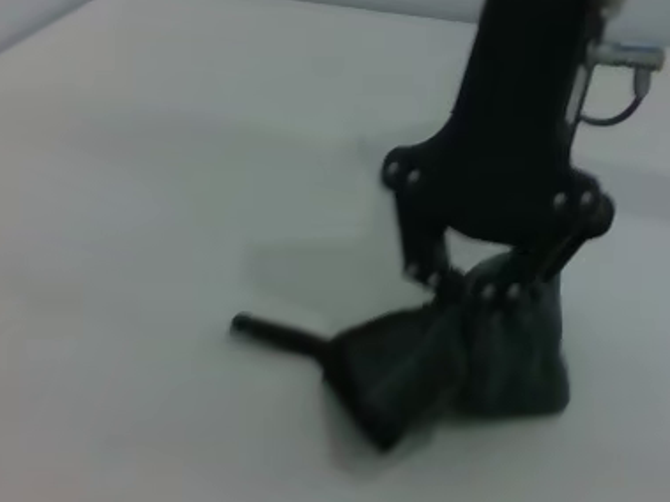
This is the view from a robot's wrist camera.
### What's the camera's distance to pixel [621, 108]? I need it in centimeters.
Around 72.4cm.

### At what distance from the camera does pixel [290, 350] appear? I need it in centimeters.
About 46.3cm.

### Checking: how far is pixel [621, 108] from pixel [534, 182]? I need it in centimeters.
They're about 36.6cm apart.

### What's the spatial distance between pixel [124, 304] and pixel [145, 258]? I need it in centimeters.
Looks like 4.3cm.

